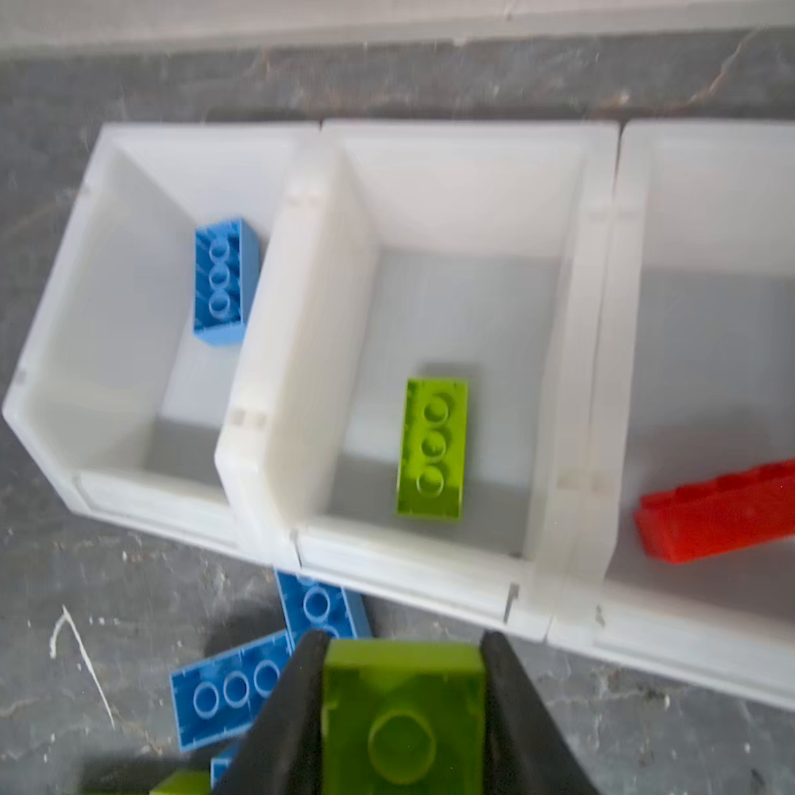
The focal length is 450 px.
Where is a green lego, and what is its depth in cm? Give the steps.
Pixel: (401, 691)
Edges: (321, 717), (484, 717)
Size in pixels = 484 - 321 = 163 px
Actual size ~ 2.6 cm
Distance from the camera = focal length * actual size / size in pixels = 450 * 2.6 / 163 = 7.2 cm
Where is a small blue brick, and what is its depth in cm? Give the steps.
Pixel: (318, 605)
Edges: (283, 609), (362, 600)
Size in pixels = sqrt((362 - 283)**2 + (609 - 600)**2) = 80 px
Actual size ~ 3.6 cm
Distance from the camera = focal length * actual size / size in pixels = 450 * 3.6 / 80 = 20.2 cm
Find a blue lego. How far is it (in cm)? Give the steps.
Pixel: (225, 241)
Edges: (225, 345), (228, 220)
Size in pixels = sqrt((228 - 225)**2 + (345 - 220)**2) = 125 px
Actual size ~ 6.9 cm
Distance from the camera = focal length * actual size / size in pixels = 450 * 6.9 / 125 = 24.8 cm
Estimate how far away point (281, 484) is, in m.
0.176
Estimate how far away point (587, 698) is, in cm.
19.4
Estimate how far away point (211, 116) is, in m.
0.317
